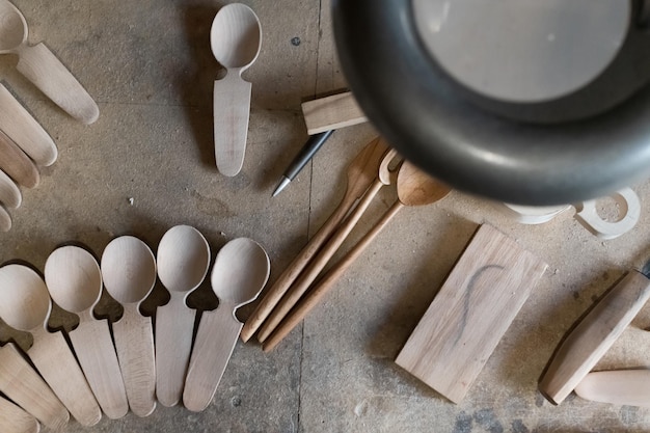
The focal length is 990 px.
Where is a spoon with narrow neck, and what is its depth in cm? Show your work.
Location: (177, 313)
Endpoints: (166, 404), (185, 225)
Size in pixels = √((185 − 166)² + (404 − 225)²) = 180 px
True size ≈ 17.1 cm
Depth = focal length × true size ÷ size in pixels = 990 × 17.1 ÷ 180 = 94.0 cm
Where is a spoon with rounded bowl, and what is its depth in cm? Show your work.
Location: (406, 196)
Endpoints: (263, 348), (427, 176)
Size in pixels = √((427 − 263)² + (348 − 176)²) = 238 px
True size ≈ 22.2 cm
Depth = focal length × true size ÷ size in pixels = 990 × 22.2 ÷ 238 = 92.3 cm
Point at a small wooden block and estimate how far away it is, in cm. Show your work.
Location: (470, 313)
Endpoints: (427, 383), (514, 242)
Size in pixels = √((514 − 427)² + (383 − 242)²) = 166 px
True size ≈ 15.7 cm
Depth = focal length × true size ÷ size in pixels = 990 × 15.7 ÷ 166 = 93.6 cm
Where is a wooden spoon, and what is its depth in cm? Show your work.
Location: (301, 261)
Endpoints: (243, 340), (384, 142)
Size in pixels = √((384 − 243)² + (340 − 142)²) = 243 px
True size ≈ 22.9 cm
Depth = focal length × true size ÷ size in pixels = 990 × 22.9 ÷ 243 = 93.3 cm
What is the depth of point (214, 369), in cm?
93.7
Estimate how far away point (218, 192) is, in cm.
95.8
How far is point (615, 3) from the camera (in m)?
0.543
